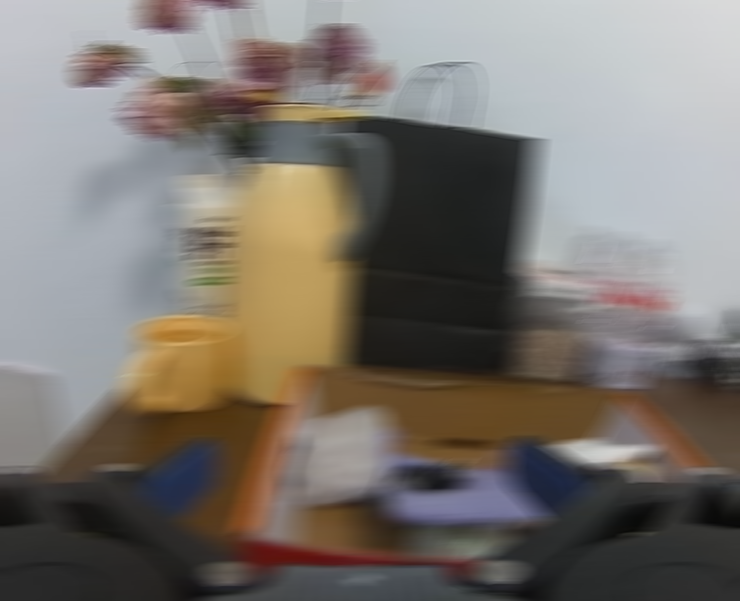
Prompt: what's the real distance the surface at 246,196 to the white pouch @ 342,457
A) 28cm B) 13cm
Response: A

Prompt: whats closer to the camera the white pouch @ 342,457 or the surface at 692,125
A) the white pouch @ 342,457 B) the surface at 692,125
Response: A

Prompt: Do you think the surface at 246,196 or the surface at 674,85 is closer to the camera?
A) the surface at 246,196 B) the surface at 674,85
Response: A

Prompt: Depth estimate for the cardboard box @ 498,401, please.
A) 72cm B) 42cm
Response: B

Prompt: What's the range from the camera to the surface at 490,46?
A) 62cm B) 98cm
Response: A

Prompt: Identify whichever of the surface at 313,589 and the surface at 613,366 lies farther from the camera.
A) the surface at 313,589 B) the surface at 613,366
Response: B

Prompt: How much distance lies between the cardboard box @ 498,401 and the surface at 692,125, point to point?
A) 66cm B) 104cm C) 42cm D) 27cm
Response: A

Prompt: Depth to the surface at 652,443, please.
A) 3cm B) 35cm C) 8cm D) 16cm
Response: B

